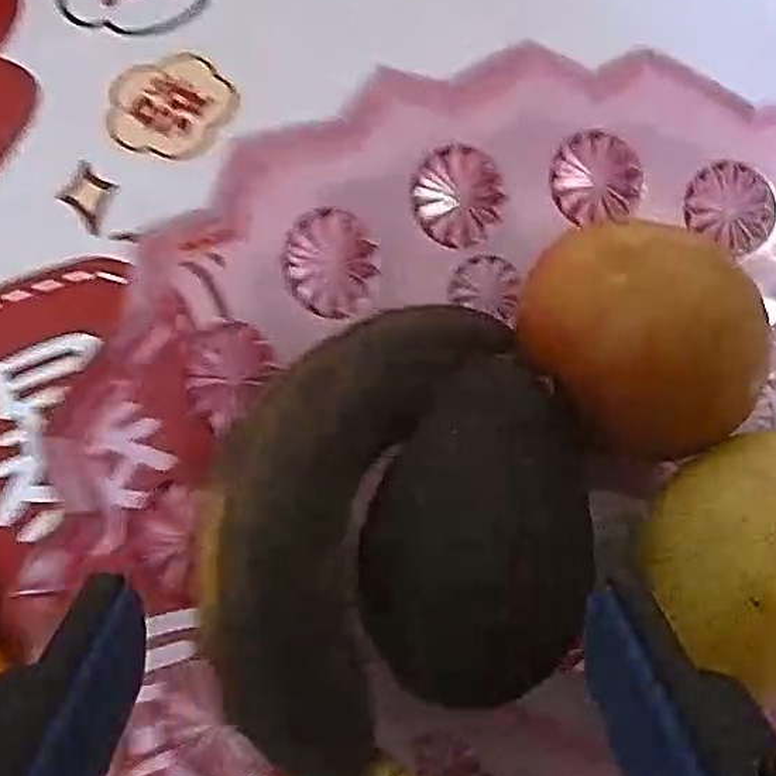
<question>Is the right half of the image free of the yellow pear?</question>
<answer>no</answer>
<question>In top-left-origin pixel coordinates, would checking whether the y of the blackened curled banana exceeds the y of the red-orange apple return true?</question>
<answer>yes</answer>
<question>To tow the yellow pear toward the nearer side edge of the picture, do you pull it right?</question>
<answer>yes</answer>
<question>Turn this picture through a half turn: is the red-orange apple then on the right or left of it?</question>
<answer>left</answer>
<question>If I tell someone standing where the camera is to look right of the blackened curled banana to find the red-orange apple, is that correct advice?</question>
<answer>yes</answer>
